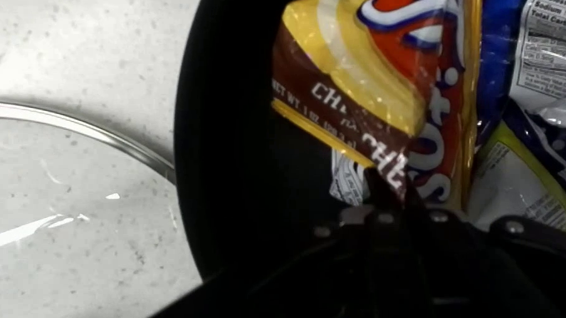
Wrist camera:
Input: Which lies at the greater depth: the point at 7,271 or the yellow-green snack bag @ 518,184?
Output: The point at 7,271
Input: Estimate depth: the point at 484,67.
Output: 18.6 cm
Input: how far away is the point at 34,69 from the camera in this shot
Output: 22.2 cm
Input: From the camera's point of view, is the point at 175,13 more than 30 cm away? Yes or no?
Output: No
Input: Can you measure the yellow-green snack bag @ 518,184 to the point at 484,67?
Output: 5.1 cm
